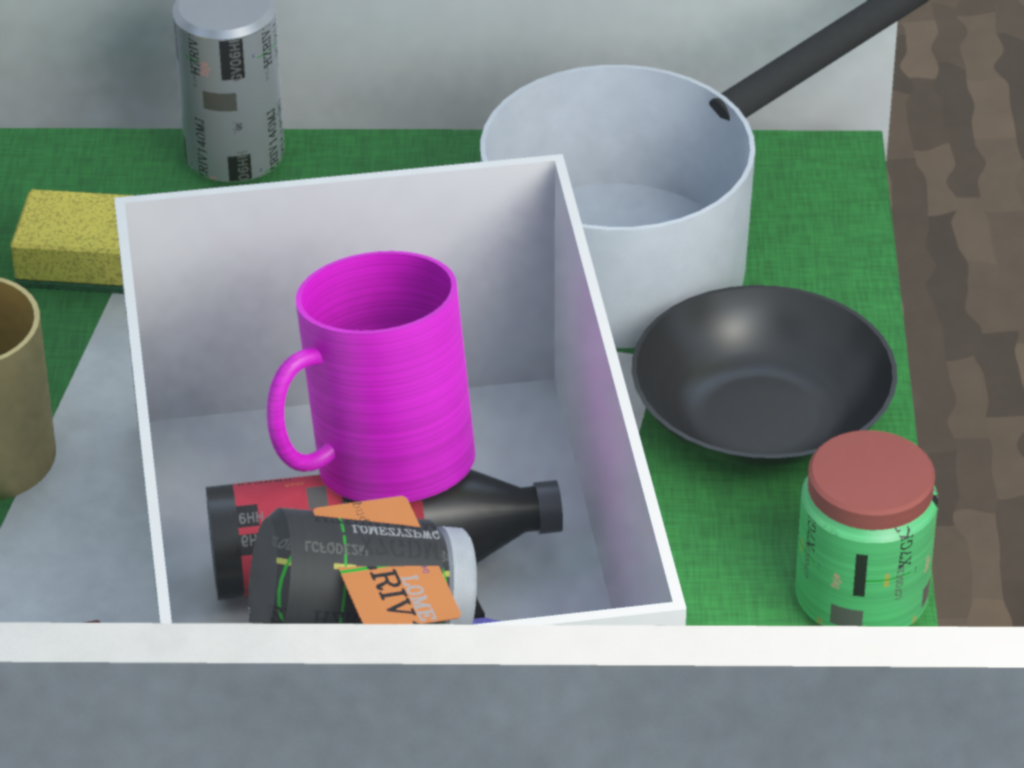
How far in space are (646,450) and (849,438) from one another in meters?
0.178

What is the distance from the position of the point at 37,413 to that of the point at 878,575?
0.501 metres

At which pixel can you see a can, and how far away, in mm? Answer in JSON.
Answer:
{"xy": [229, 87], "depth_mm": 2225}

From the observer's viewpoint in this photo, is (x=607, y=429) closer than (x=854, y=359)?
Yes

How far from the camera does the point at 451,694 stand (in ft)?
4.139

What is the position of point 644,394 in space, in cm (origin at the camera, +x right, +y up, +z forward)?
(7.9, -0.6, 206.4)

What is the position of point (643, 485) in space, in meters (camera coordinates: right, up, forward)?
(0.068, -0.053, 1.805)

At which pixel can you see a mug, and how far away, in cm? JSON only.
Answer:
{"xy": [380, 378], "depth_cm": 188.8}

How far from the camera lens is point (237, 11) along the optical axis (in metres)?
2.216

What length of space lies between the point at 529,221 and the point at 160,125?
0.437m

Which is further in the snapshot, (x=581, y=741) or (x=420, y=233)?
(x=420, y=233)

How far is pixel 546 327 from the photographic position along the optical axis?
2.097 m

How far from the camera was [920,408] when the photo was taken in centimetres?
336.6

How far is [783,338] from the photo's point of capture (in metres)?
2.134

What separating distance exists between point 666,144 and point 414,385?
41.0cm

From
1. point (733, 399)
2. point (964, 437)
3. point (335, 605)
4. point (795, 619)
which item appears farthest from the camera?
point (964, 437)

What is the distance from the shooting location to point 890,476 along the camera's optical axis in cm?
191.5

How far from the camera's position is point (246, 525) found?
1936 mm

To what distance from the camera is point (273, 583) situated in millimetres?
1812
